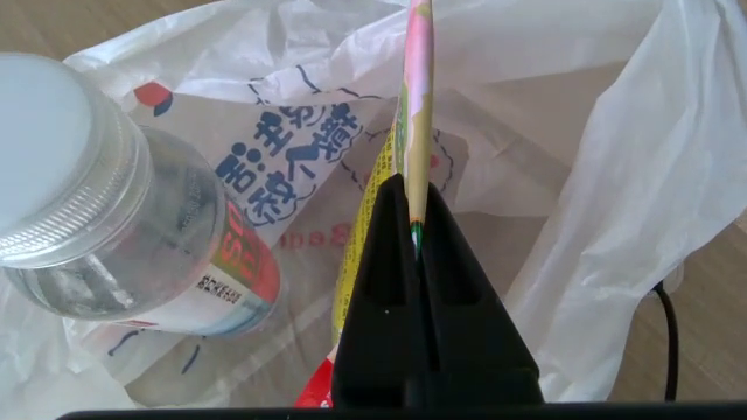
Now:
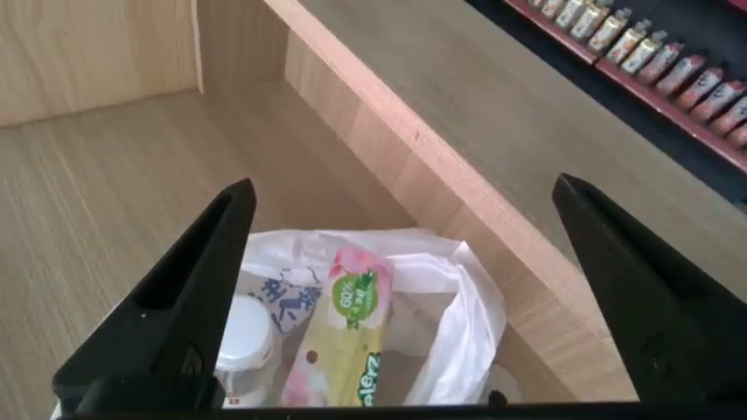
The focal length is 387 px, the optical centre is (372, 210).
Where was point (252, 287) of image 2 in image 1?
[240, 137]
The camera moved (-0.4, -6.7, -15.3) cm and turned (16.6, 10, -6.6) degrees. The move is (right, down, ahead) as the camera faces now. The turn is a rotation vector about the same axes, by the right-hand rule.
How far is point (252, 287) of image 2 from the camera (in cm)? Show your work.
In image 1: (240, 137)
Lens distortion: small
Without the rotation = (240, 137) rotated by (-16.6, -10, 6.6) degrees = (166, 229)
Shift in x = 166 − 252 = -86 px
Pixels from centre = 166 − 372 = -206 px
Depth = (focal length × move right − pixels from centre × move ahead) ÷ shift = (387 × (-0.4) − (-206) × (-15.3)) ÷ (-86) = (-154.8 − 3151.8) ÷ (-86) = -3306.6 ÷ (-86) = 38.4 cm
